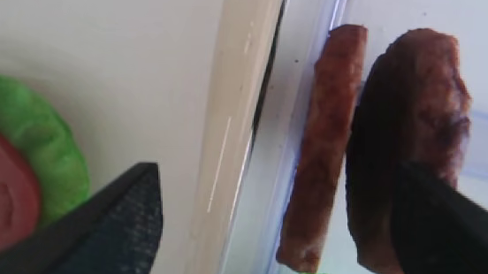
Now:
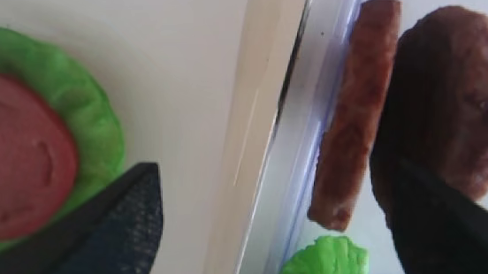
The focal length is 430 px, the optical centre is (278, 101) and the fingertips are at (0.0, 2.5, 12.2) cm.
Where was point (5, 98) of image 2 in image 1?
out of view
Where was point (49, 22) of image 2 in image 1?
[15, 55]
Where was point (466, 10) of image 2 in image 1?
[434, 32]
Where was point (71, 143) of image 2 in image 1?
[33, 183]
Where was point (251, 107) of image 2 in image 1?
[223, 139]
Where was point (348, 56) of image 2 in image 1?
[313, 86]
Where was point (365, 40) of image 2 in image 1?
[329, 69]
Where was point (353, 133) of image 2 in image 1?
[318, 169]
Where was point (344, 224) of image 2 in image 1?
[314, 267]
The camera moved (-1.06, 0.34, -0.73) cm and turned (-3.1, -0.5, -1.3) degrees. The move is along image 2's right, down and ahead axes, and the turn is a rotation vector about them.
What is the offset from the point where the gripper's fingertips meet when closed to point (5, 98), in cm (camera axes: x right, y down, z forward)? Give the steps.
Match in image 1: out of view, so can't triangulate
Estimated depth: about 18.2 cm
Right of the camera: about -11.4 cm
Down from the camera: about -0.1 cm
From the fingertips = (right, down, depth) - fingertips = (-11.4, -0.1, 18.2) - (0.0, 2.5, 12.2) = (-11.4, -2.6, 6.0) cm
Is that point where the fingertips would close? no
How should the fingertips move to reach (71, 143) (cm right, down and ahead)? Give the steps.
Match in image 1: (33, 183)
Lens distortion: small
Without the rotation = (33, 183) rotated by (3.1, 0.5, 1.3) degrees = (38, 153)
Parallax in x = 38 - 71 = -33 px
Pixels from centre = 38 - 278 = -240 px
Depth = (focal length * move right - pixels from centre * move ahead) / parallax = (430 * (-1.06) - (-240) * (-0.73)) / (-33) = (-455.8 - 175.2) / (-33) = -631 / (-33) = 19.1 cm
Right of the camera = (x - centre x) * depth / focal length = (71 - 278) * 19.1 / 430 = -9.2 cm
Down from the camera = (y - centre y) * depth / focal length = (143 - 101) * 19.1 / 430 = 1.9 cm
From the fingertips = (right, down, depth) - fingertips = (-9.2, 1.9, 19.1) - (0.0, 2.5, 12.2) = (-9.2, -0.6, 6.9) cm
Is that point where the fingertips would close? no
